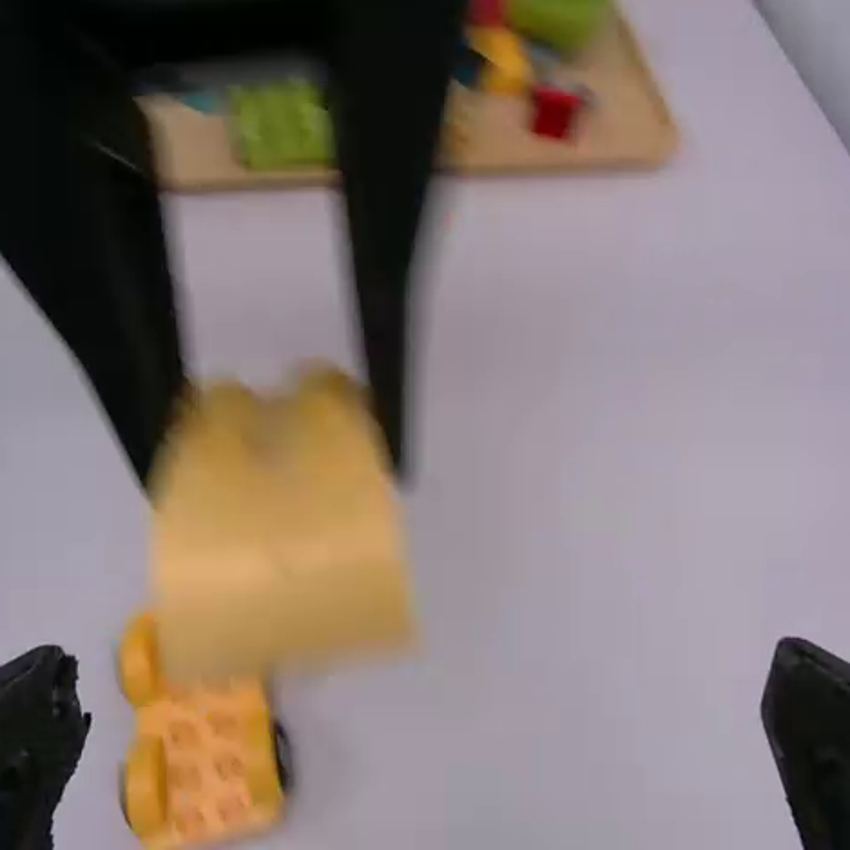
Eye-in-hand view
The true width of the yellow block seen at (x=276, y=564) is 3.3 cm.
